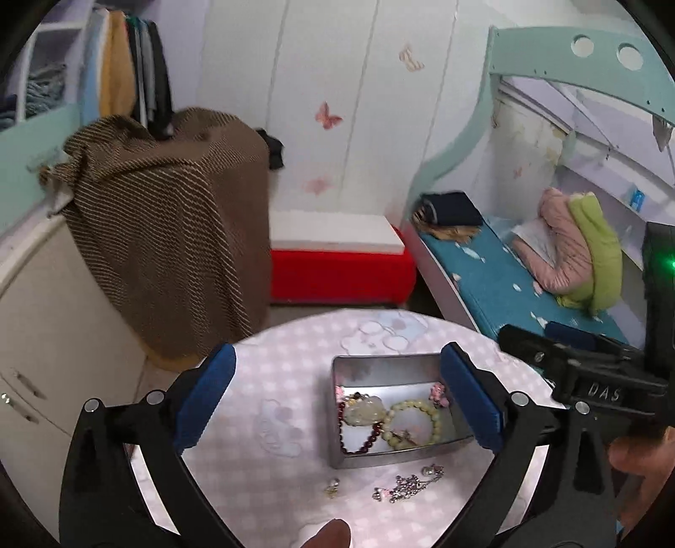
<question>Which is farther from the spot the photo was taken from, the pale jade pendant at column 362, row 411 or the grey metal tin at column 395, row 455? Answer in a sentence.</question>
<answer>Seen from the camera, of the pale jade pendant at column 362, row 411 and the grey metal tin at column 395, row 455 the further one is the pale jade pendant.</answer>
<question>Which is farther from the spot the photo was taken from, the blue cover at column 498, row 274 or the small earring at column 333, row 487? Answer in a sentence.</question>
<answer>Seen from the camera, of the blue cover at column 498, row 274 and the small earring at column 333, row 487 the further one is the blue cover.</answer>
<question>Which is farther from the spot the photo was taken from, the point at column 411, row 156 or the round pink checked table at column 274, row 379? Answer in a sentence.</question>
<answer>Seen from the camera, of the point at column 411, row 156 and the round pink checked table at column 274, row 379 the further one is the point at column 411, row 156.</answer>
